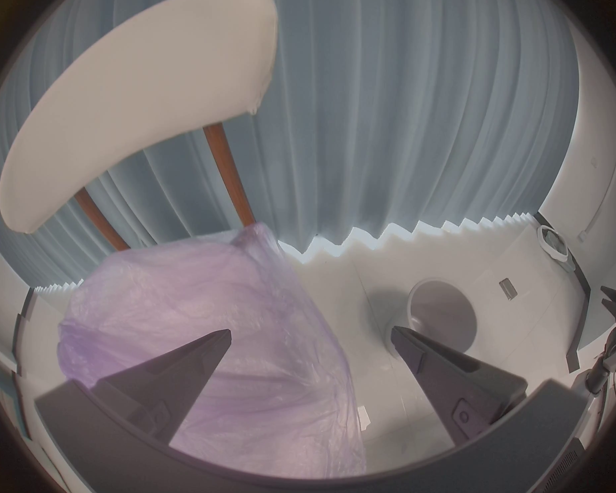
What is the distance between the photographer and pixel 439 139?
0.481 metres

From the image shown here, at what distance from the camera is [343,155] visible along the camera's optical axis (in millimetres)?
498

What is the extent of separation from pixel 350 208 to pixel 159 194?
0.719m

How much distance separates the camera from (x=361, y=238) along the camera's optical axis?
85.0 cm

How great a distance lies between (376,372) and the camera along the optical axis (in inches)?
17.87

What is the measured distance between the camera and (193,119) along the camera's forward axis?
146 mm

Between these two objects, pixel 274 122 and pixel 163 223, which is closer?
pixel 274 122

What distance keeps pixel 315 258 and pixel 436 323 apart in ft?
1.815

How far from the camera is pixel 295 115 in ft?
1.384

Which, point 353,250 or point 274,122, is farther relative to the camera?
point 353,250

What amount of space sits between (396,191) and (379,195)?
0.243 feet

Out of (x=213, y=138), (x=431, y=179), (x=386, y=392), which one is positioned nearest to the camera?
(x=213, y=138)

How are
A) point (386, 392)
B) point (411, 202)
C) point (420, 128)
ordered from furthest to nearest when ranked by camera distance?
1. point (411, 202)
2. point (420, 128)
3. point (386, 392)

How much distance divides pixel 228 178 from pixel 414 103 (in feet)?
1.807

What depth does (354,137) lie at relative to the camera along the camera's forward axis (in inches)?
17.06

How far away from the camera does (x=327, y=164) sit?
554 millimetres

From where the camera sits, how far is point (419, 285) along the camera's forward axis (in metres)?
0.407

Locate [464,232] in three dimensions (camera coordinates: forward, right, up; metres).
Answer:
(0.833, 0.965, 0.085)

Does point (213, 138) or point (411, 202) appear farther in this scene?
point (411, 202)

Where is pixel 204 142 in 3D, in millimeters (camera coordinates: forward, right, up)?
(421, -311, 313)

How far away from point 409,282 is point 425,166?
1.618 feet

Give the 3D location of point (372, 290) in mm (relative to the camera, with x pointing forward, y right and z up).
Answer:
(664, 264, -177)

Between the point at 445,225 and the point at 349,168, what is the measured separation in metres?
0.787
